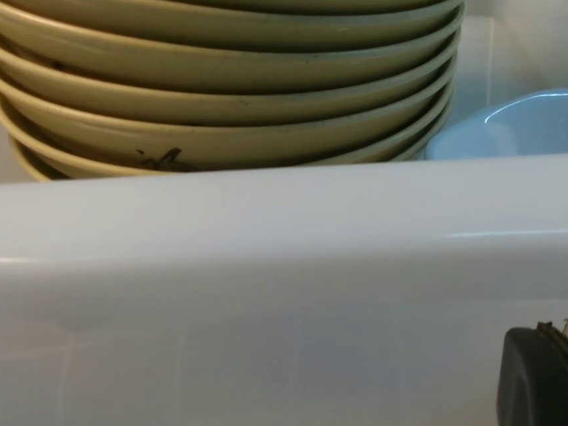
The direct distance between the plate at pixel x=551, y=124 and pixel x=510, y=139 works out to 2.4 cm.
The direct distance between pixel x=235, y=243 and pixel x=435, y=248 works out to 4.2 cm.
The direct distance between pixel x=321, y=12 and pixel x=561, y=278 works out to 11.8 cm.
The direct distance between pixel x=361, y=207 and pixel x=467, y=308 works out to 3.4 cm.
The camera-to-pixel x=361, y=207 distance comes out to 13.1 cm.
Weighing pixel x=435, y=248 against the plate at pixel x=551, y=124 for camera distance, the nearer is pixel x=435, y=248.
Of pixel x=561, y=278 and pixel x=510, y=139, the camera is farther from pixel x=510, y=139.
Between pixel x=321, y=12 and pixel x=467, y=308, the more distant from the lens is pixel x=321, y=12.
